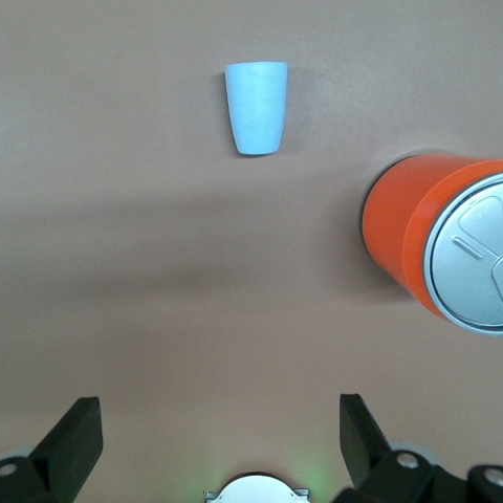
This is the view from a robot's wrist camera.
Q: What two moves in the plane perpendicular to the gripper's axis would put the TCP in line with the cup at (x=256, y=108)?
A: right 24 mm; up 193 mm
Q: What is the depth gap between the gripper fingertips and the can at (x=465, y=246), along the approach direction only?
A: 224 mm
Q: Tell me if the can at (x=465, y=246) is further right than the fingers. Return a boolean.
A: true
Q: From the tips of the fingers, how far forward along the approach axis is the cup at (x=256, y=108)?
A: 341 mm
